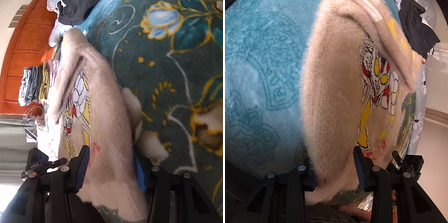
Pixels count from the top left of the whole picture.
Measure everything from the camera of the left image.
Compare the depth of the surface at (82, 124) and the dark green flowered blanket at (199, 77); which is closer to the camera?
the dark green flowered blanket at (199, 77)
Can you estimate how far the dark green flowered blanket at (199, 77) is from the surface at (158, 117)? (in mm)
approximately 57 mm
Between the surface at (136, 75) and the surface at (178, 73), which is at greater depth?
the surface at (136, 75)
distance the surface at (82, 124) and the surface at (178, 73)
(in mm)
approximately 178 mm
